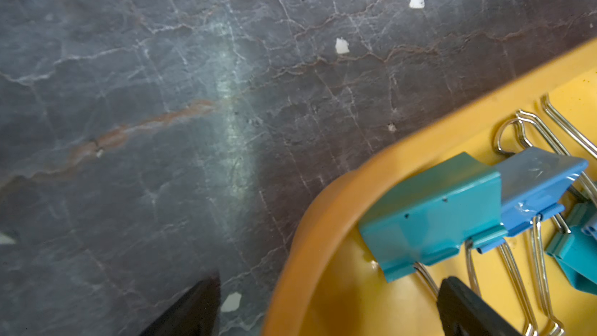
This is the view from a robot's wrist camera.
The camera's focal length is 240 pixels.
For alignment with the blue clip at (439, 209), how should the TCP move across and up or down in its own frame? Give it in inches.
1.7 to the right, 1.1 up

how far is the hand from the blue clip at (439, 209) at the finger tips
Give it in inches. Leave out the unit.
2.0

